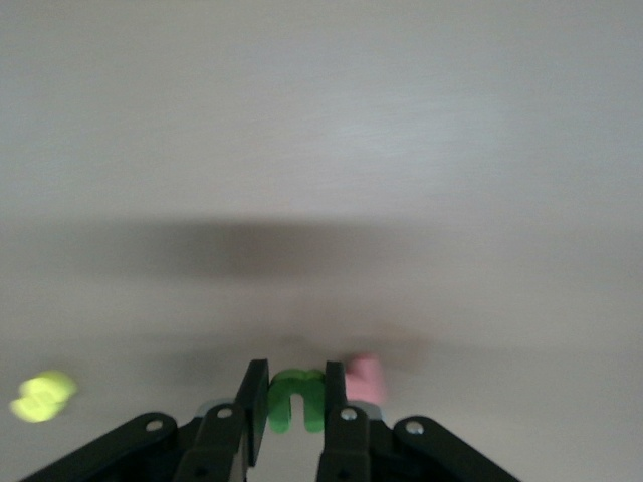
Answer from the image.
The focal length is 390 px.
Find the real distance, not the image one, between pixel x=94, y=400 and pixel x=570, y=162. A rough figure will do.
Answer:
28 cm
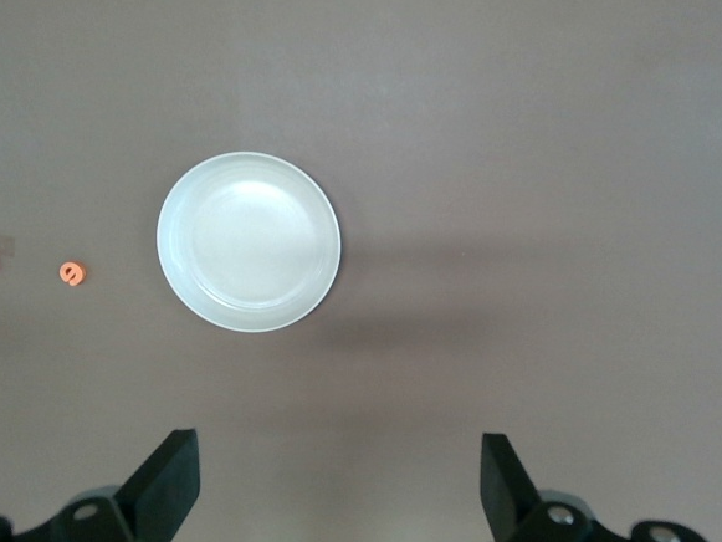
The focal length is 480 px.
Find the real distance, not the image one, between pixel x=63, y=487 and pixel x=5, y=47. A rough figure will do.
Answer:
52 cm
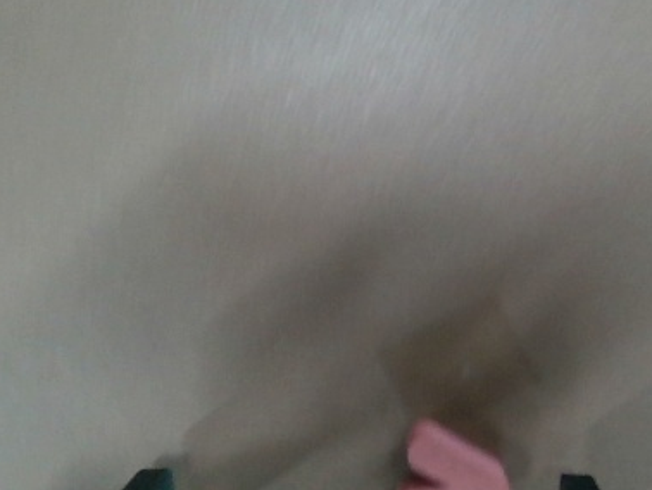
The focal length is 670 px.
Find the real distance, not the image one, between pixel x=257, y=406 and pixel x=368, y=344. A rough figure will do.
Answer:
3 cm
